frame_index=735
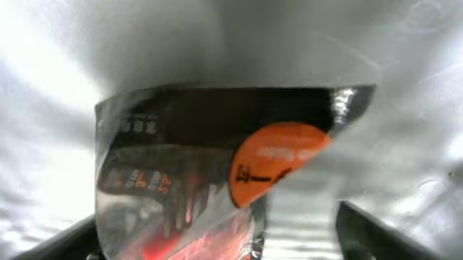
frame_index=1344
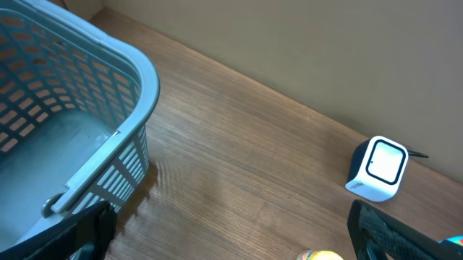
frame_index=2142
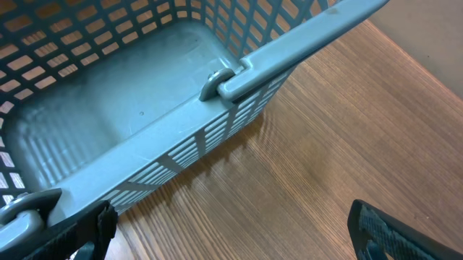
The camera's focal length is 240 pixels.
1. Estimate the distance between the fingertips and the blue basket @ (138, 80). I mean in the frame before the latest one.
9.0 in
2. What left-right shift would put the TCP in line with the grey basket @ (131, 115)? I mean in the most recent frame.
6.3 in to the left
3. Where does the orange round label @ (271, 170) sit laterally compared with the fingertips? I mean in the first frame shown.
0.5 in to the right
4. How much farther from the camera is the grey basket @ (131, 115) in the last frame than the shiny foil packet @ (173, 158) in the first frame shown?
12.1 in
